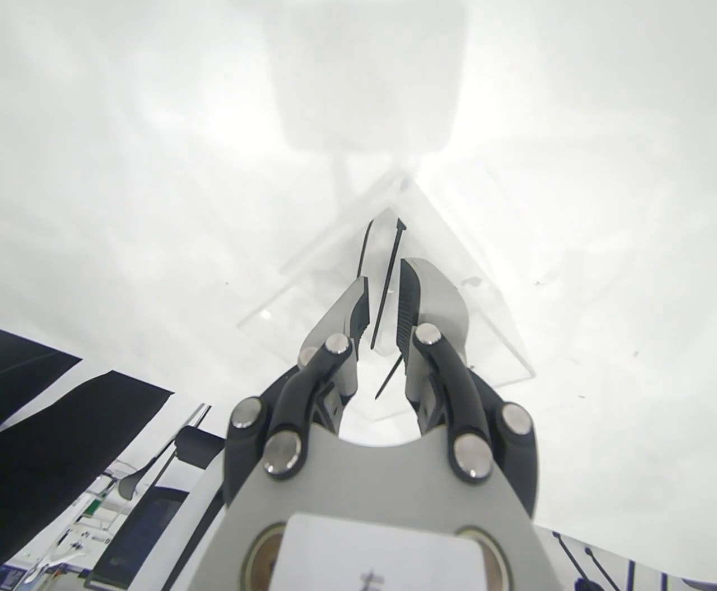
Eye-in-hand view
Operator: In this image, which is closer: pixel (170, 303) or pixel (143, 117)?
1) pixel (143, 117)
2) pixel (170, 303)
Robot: 1
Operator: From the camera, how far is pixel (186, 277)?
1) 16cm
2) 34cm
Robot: 1
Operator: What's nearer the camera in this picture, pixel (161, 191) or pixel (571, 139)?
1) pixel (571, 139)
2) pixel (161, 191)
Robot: 1
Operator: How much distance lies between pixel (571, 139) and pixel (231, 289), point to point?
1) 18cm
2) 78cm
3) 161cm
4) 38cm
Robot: 1
